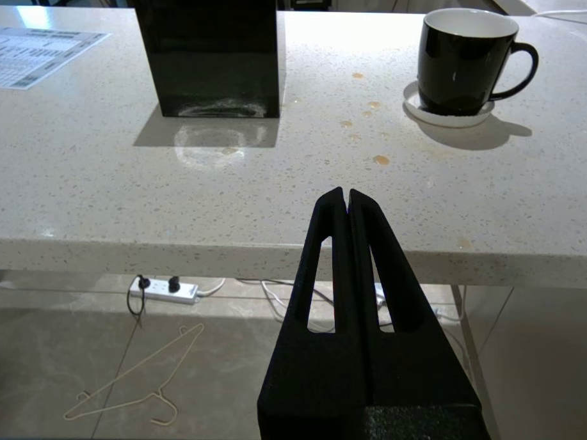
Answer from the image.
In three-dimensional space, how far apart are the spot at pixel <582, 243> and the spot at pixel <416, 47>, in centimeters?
Estimated: 43.2 cm.
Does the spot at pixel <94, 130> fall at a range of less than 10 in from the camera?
No
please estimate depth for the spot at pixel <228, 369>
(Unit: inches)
About 45.8 in.
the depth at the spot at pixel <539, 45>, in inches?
That's 25.2 in.
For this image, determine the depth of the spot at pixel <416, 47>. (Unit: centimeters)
63.9 cm or so.
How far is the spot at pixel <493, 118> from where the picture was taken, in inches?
Somewhere near 18.5 in.
